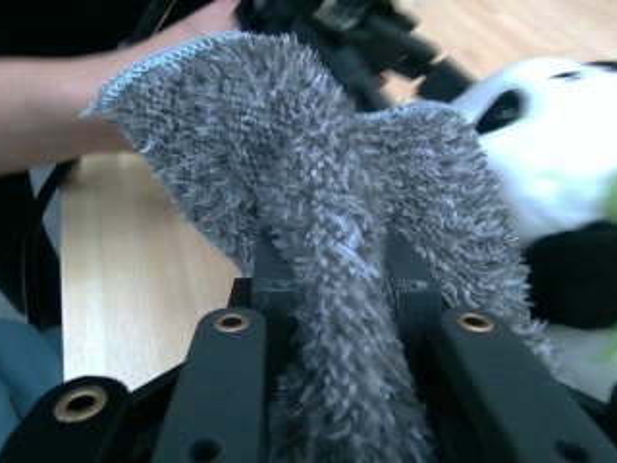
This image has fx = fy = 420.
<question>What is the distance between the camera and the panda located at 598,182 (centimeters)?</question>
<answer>14.7 cm.</answer>
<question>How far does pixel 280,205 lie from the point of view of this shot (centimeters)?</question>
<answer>9.2 cm.</answer>
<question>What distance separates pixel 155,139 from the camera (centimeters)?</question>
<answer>11.1 cm.</answer>
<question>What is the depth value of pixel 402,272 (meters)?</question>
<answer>0.081 m.</answer>
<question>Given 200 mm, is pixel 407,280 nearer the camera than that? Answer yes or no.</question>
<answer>Yes.</answer>
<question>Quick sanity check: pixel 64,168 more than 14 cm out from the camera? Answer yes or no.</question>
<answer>Yes.</answer>
